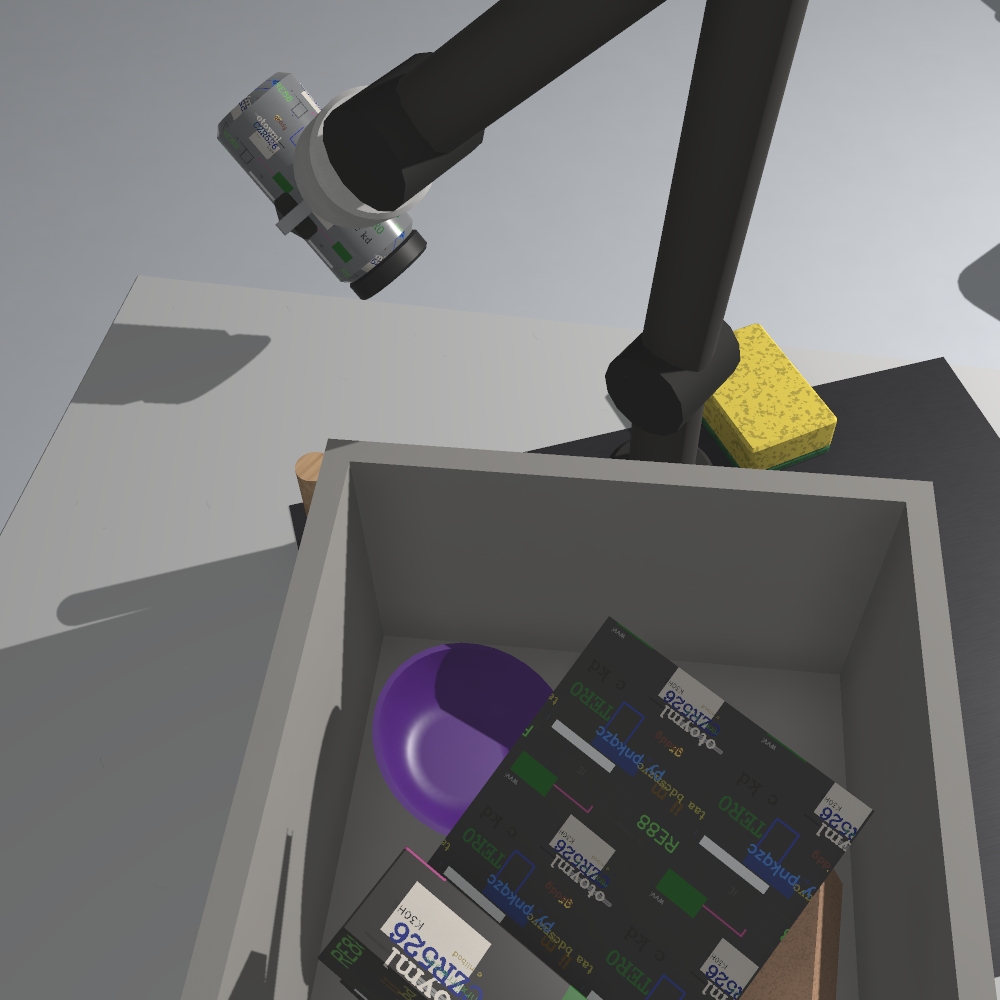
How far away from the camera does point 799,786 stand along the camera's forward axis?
1.602 feet

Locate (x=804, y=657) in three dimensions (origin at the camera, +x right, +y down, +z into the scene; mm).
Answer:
(176, 91, 713)

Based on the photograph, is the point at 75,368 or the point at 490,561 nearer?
the point at 490,561

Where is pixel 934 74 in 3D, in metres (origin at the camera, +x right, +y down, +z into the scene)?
(0.786, -0.770, 2.226)

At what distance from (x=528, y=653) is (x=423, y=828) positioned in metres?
0.124

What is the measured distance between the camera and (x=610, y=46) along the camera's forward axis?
230.9cm

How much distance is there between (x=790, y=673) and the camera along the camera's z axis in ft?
2.378

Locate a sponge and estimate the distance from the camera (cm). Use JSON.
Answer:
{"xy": [767, 409], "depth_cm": 81.1}

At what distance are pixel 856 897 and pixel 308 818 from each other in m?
0.284

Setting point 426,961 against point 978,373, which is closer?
point 426,961

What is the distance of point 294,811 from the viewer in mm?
557

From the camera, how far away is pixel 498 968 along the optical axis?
0.476 m

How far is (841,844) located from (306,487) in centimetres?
37.7

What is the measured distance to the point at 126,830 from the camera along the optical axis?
0.680 m

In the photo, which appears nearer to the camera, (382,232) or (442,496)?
(442,496)

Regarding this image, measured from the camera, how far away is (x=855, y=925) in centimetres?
63.2

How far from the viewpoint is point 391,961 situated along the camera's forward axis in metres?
0.462

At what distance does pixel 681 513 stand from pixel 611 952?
0.221 meters
